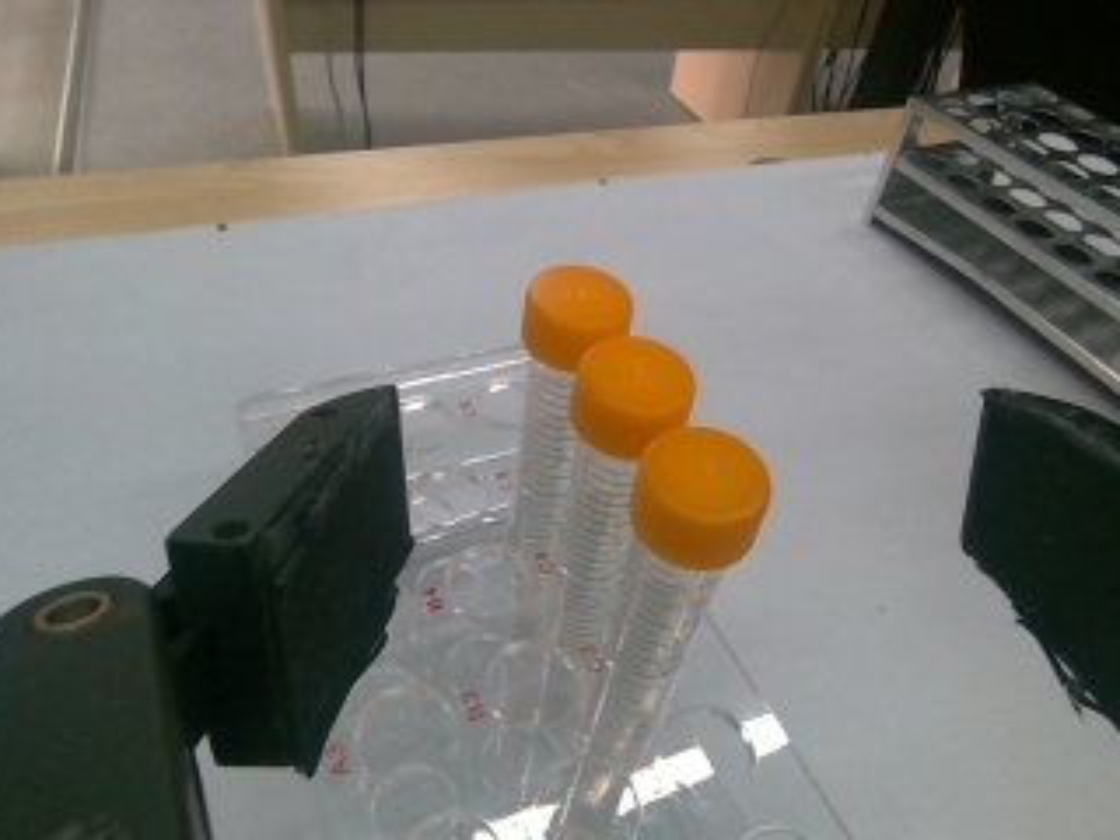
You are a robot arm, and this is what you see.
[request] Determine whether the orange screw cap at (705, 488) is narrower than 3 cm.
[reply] Yep
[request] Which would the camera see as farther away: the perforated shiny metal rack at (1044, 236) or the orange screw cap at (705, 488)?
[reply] perforated shiny metal rack
